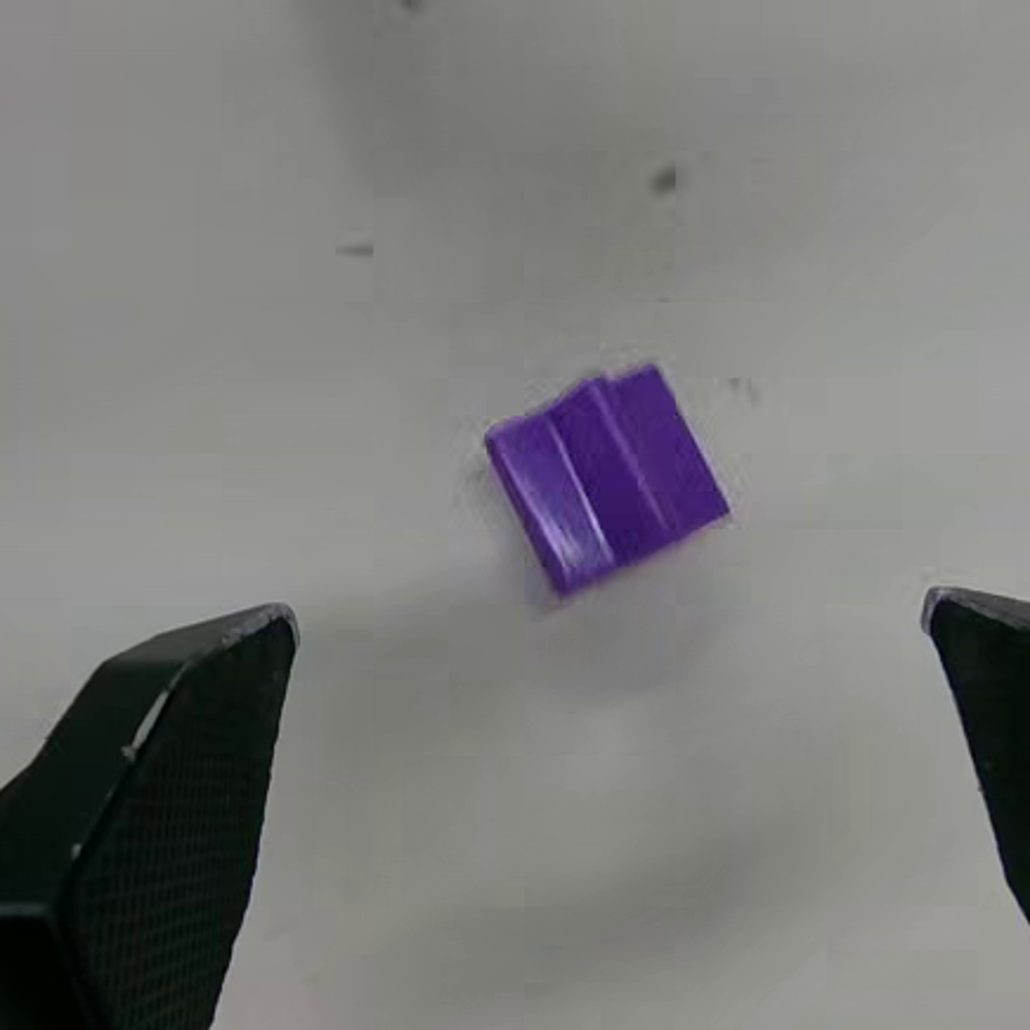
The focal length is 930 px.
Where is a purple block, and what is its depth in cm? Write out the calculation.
Position in the image: (605, 478)
Endpoints: (521, 515), (689, 434)
Size in the image = √((689 - 521)² + (515 - 434)²) = 187 px
True size ≈ 3.0 cm
Distance = focal length × true size / size in the image = 930 × 3.0 / 187 = 14.9 cm
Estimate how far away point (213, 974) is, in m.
0.077
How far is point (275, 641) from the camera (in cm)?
9.7
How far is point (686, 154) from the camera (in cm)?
17.8
